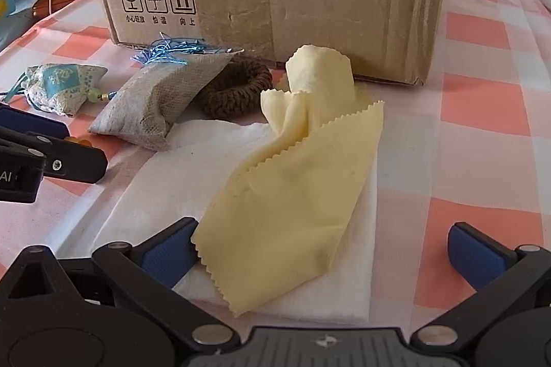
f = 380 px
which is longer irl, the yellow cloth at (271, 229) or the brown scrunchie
The yellow cloth
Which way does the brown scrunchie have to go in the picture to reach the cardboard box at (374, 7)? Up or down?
Up
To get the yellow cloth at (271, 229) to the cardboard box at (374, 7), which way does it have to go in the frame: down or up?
Up
